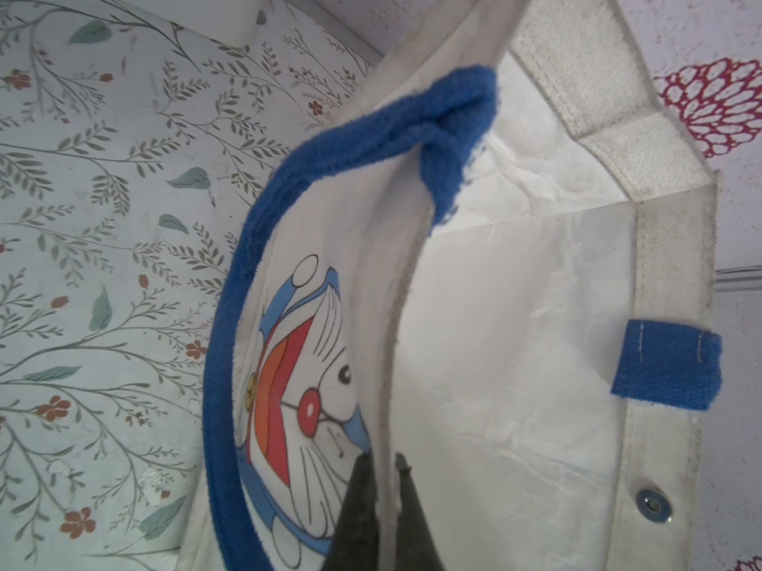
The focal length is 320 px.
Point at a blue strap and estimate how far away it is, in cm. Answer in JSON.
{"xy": [669, 358], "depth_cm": 16.6}
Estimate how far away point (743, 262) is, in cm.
61.9
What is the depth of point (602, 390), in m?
0.187
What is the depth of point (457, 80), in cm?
6.6
